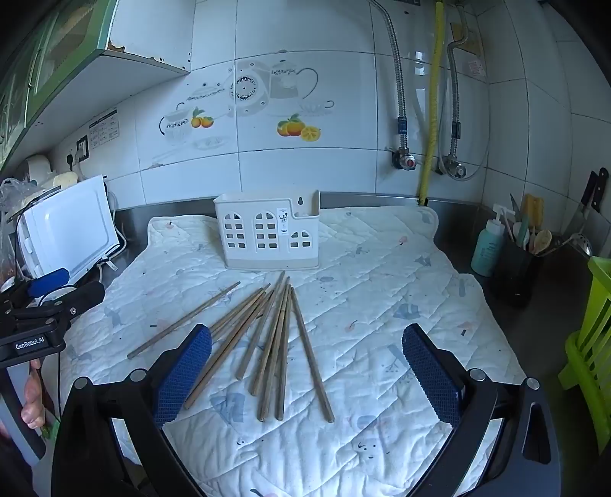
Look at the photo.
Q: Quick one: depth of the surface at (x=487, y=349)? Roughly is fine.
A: Approximately 24 cm.
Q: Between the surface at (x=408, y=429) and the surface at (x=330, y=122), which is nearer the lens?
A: The surface at (x=408, y=429).
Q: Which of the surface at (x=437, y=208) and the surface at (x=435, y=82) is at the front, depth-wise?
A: The surface at (x=435, y=82).
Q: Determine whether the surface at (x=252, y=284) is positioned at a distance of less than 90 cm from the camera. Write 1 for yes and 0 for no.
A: 1
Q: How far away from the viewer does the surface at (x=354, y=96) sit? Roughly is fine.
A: Approximately 43 cm.
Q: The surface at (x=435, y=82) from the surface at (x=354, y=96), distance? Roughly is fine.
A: Approximately 19 cm.
